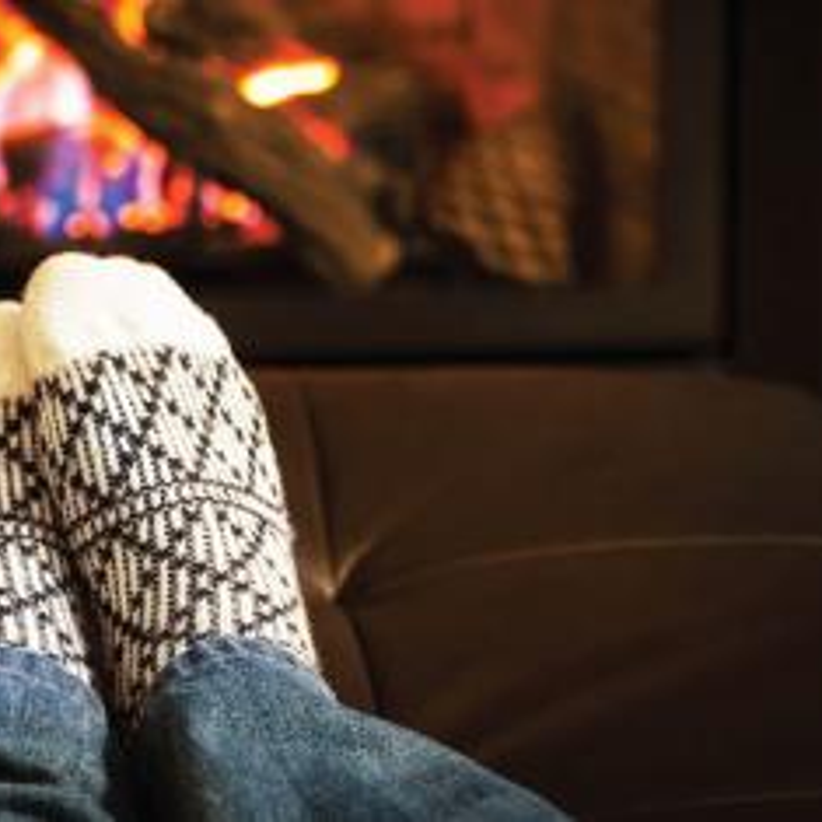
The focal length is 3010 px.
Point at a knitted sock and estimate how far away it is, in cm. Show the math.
Position in the image: (159, 470)
Opposite edges: (89, 257), (211, 634)
Span in pixels = sqrt((211 - 89)^2 + (634 - 257)^2) = 396 px
Real span ≈ 18.0 cm
Depth = focal length * real span / span in pixels = 3010 * 18.0 / 396 = 136.8 cm
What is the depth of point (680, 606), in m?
1.34
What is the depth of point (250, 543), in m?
1.33
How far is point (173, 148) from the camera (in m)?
1.83
